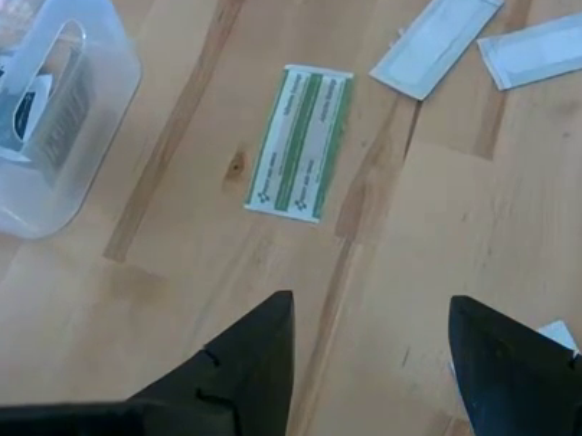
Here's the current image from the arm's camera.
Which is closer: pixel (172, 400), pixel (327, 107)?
pixel (172, 400)

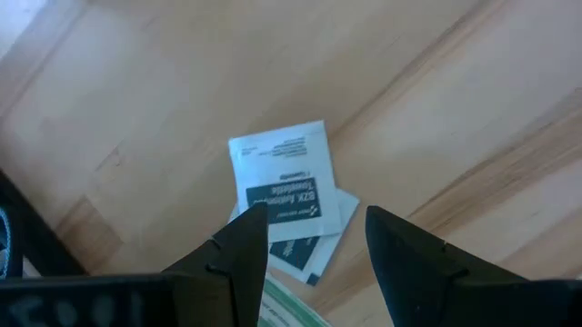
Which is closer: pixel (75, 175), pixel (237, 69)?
pixel (237, 69)

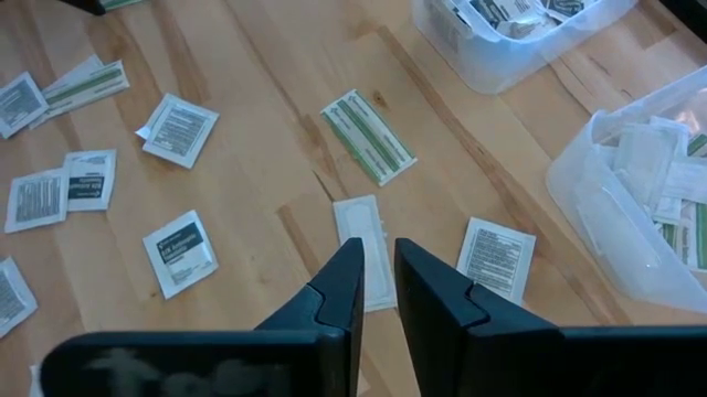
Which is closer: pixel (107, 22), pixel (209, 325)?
pixel (209, 325)

